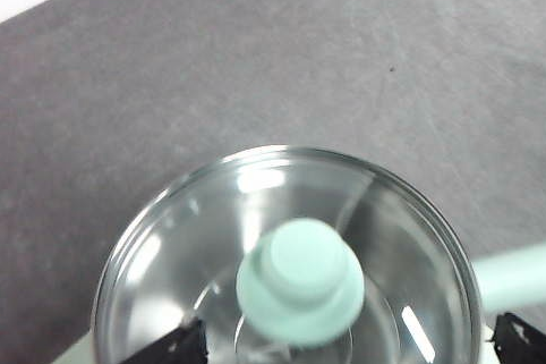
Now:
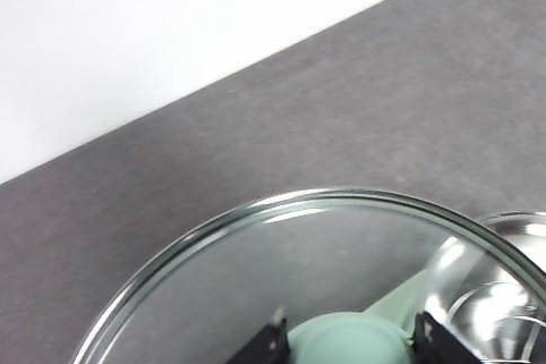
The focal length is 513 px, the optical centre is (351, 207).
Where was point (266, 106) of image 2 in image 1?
[1, 79]
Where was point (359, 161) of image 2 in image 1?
[126, 133]
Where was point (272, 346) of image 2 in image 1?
on the gripper
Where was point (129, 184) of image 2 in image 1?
out of view
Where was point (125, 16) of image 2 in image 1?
out of view
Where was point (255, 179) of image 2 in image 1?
out of view
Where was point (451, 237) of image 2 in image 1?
moved
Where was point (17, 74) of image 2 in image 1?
out of view
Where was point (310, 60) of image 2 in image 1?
[62, 20]
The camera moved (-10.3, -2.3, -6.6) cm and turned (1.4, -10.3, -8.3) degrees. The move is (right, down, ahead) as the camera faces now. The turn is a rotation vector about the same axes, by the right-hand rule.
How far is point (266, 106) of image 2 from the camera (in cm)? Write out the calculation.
Same point in image 1: (1, 79)
Lens distortion: small
Without the rotation = (1, 79) rotated by (-1.4, 10.3, 8.3) degrees = (142, 65)
Disparity in x = 142 - 266 = -124 px
Pixels from centre = 142 - 351 = -209 px
Depth = (focal length · move right - pixels from centre · move ahead) / disparity = (513 · (-10.3) - (-209) · (-6.6)) / (-124) = (-5283.9 - 1379.4) / (-124) = -6663.3 / (-124) = 53.7 cm
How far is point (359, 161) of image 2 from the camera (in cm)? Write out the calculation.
Same point in image 1: (126, 133)
Lens distortion: small
Without the rotation = (126, 133) rotated by (-1.4, 10.3, 8.3) degrees = (240, 126)
Disparity in x = 240 - 359 = -119 px
Pixels from centre = 240 - 351 = -111 px
Depth = (focal length · move right - pixels from centre · move ahead) / disparity = (513 · (-10.3) - (-111) · (-6.6)) / (-119) = (-5283.9 - 732.6) / (-119) = -6016.5 / (-119) = 50.6 cm
